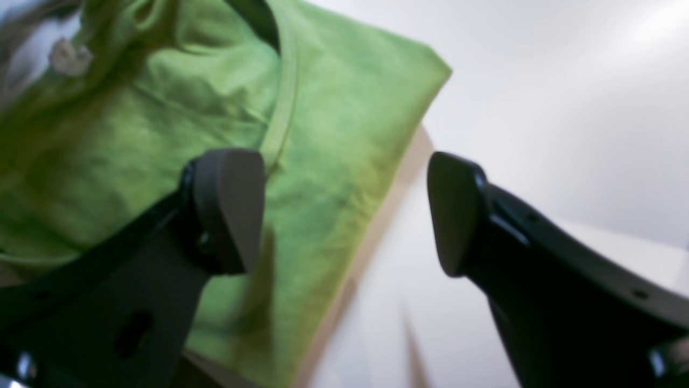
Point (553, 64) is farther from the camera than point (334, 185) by 2.9 inches.
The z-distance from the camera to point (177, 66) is 6.2 inches.
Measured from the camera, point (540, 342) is 2.4 inches away.
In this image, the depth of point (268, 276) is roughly 5.9 inches.
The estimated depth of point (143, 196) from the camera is 6.0 inches.
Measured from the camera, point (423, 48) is 6.7 inches away.
